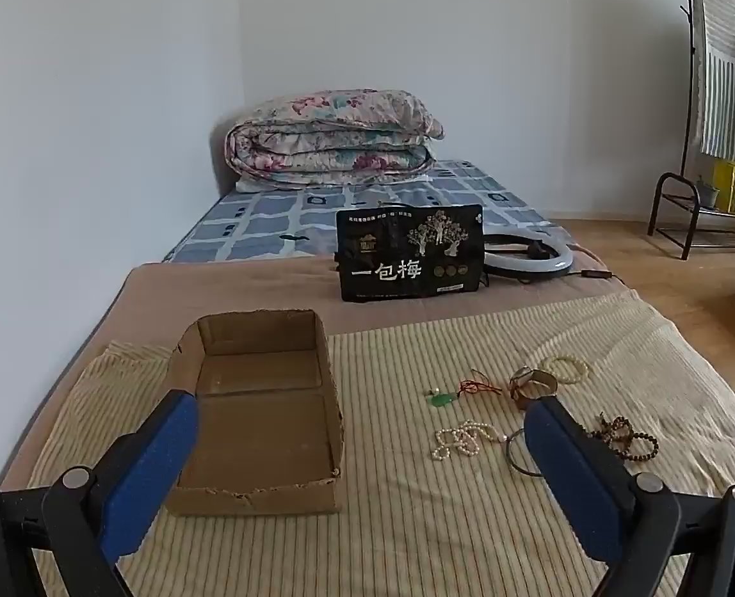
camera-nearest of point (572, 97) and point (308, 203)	point (308, 203)
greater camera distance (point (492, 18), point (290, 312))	point (492, 18)
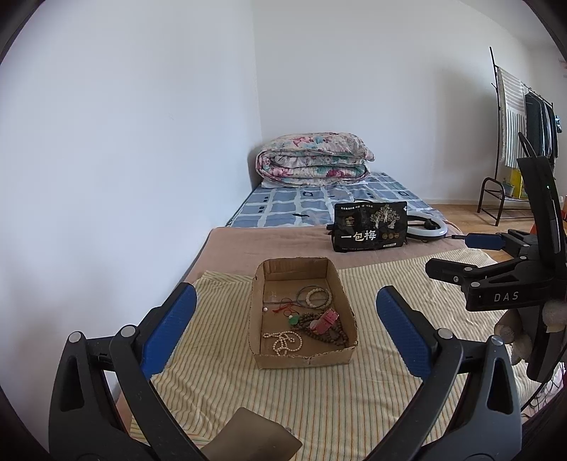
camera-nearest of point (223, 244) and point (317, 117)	point (223, 244)
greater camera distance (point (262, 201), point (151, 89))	point (262, 201)
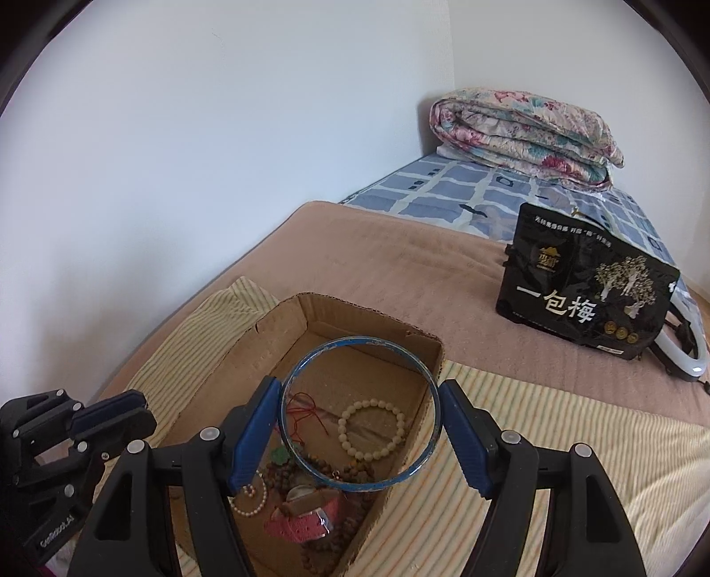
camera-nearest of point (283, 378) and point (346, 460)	point (346, 460)
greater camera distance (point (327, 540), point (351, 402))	point (351, 402)
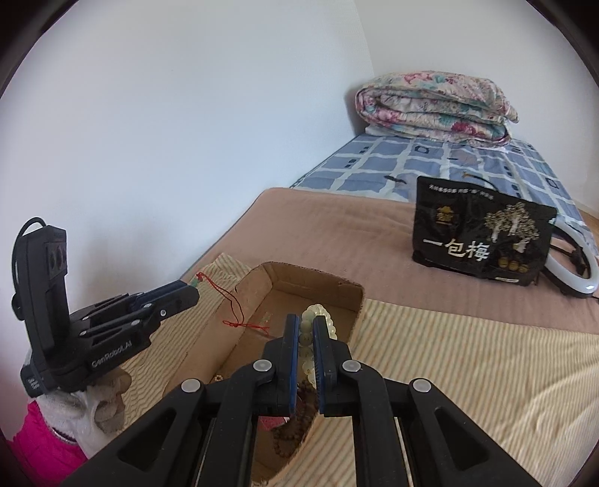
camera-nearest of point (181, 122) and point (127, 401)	point (127, 401)
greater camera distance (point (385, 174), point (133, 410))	point (385, 174)
